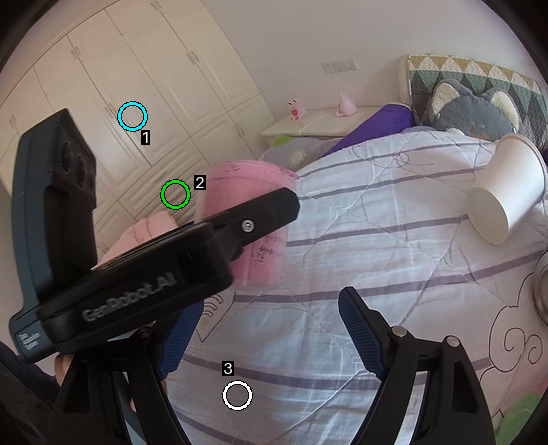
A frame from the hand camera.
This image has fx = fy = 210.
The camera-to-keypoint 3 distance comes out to 4.9 inches.
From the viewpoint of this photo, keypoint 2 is 64.8 inches away.
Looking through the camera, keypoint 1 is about 47.2 inches away.
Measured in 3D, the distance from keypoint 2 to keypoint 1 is 30.5 inches.
